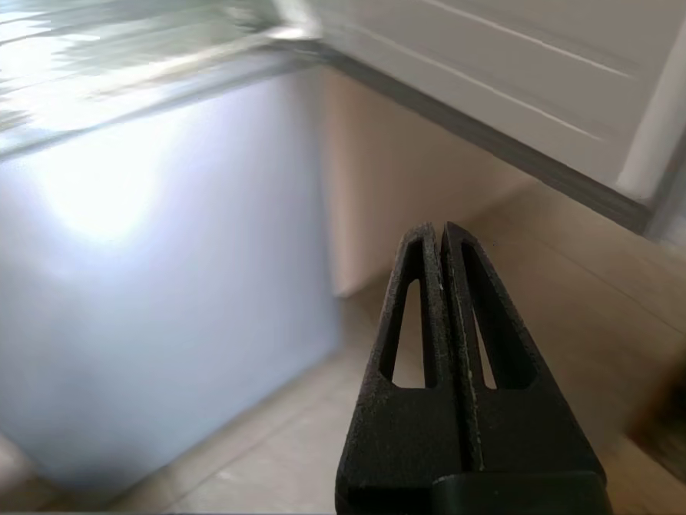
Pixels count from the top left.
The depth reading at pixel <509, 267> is one hundred forty-five centimetres.
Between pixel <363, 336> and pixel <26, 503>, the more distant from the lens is pixel <363, 336>.
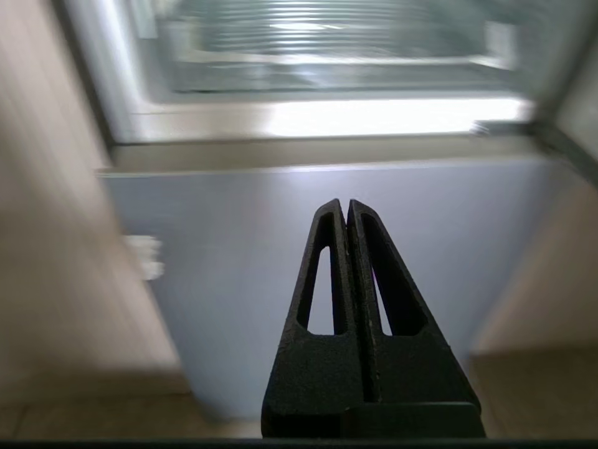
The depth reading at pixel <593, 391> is one hundred seven centimetres.
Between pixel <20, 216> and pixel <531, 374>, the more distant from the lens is pixel <531, 374>.
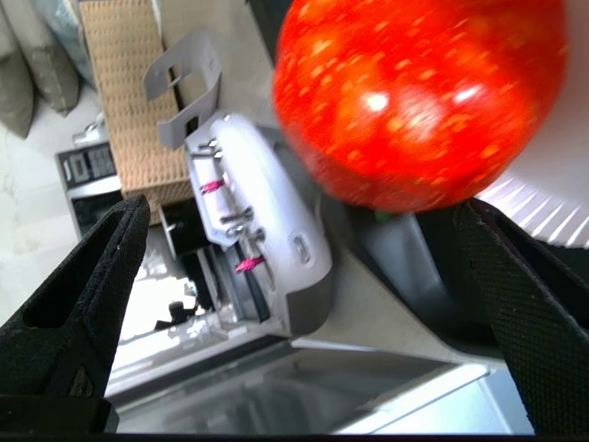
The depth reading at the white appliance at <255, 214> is thirty centimetres.
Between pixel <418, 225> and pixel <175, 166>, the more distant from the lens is pixel <175, 166>.
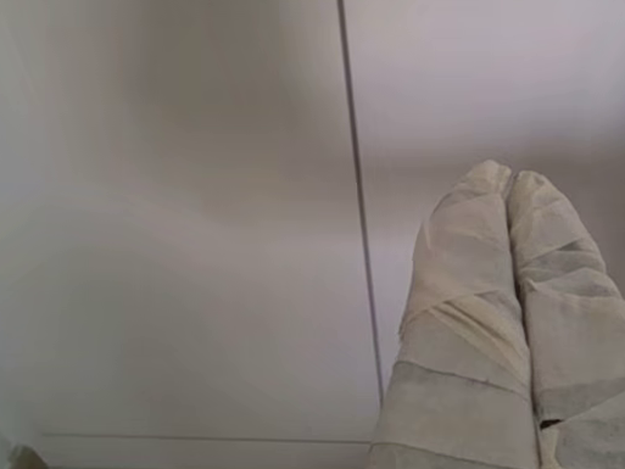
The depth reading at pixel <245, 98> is fifty-eight centimetres.
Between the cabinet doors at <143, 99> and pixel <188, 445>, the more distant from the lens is pixel <188, 445>.
